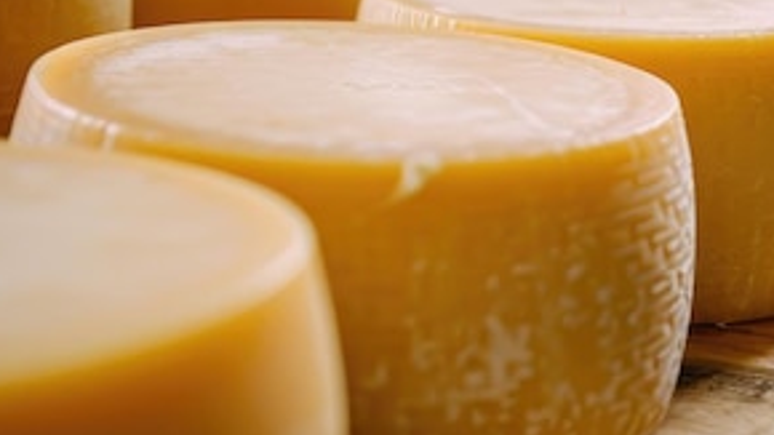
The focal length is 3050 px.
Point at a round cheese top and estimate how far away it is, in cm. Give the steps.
Location: (350, 92)
Opposite edges: (36, 76), (676, 108)
Size in the image = sqrt((676 - 36)**2 + (108 - 76)**2) = 641 px
Physical size ~ 27.0 cm
Depth = focal length * physical size / size in the image = 3050 * 27.0 / 641 = 128.5 cm
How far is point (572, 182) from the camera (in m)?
1.23
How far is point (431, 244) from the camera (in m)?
1.20
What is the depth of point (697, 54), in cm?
143.4
